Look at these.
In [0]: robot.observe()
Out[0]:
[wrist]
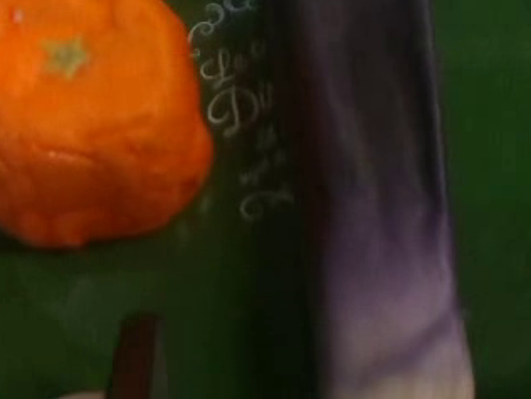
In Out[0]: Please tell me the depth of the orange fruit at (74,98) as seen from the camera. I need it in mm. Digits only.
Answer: 201
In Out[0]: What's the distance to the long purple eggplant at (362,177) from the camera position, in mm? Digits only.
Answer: 216
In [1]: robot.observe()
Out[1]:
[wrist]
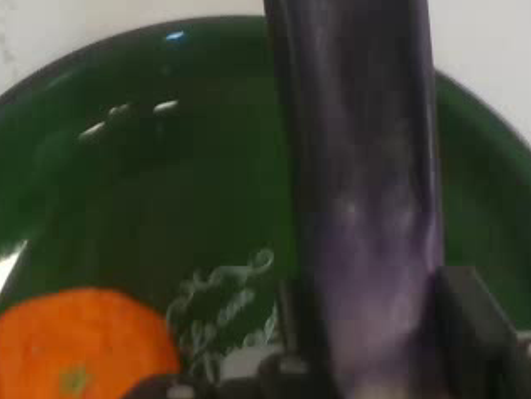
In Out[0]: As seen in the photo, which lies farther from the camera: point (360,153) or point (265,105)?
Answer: point (265,105)
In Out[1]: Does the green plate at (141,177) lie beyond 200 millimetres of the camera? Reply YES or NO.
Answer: YES
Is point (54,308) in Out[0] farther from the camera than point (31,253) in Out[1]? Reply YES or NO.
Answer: NO
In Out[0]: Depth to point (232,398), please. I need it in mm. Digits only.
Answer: 230
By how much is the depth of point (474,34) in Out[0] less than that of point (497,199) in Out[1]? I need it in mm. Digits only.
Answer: 64
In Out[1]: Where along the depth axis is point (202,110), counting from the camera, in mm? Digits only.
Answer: 347
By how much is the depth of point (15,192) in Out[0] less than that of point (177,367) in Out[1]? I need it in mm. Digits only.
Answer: 98
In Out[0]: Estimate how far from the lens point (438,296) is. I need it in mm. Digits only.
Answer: 207
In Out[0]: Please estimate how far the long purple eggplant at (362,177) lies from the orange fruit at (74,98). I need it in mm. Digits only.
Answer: 62
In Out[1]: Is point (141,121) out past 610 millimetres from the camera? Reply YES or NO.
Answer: NO
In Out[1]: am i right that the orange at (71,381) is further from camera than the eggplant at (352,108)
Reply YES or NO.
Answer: YES
